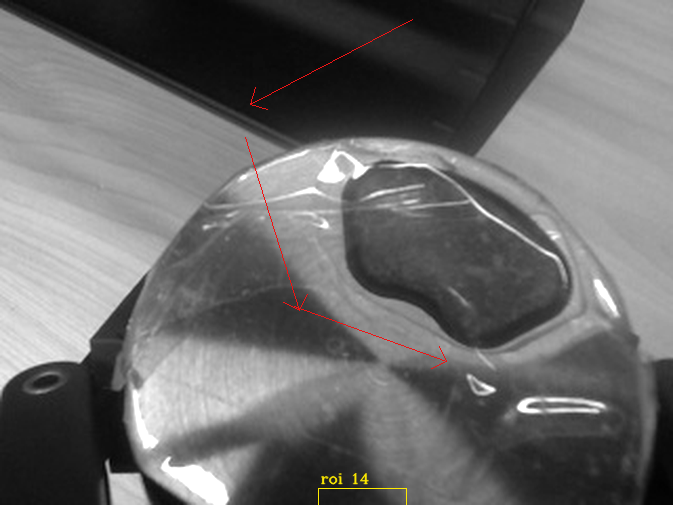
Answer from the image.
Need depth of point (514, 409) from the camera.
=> 0.064 metres
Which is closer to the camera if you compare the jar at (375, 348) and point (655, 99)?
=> the jar at (375, 348)
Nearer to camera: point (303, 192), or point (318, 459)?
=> point (318, 459)
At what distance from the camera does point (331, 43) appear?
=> 0.312 metres
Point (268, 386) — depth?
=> 0.066 metres
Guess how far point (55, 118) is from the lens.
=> 0.282 metres
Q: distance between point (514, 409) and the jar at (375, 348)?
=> 0.020 metres
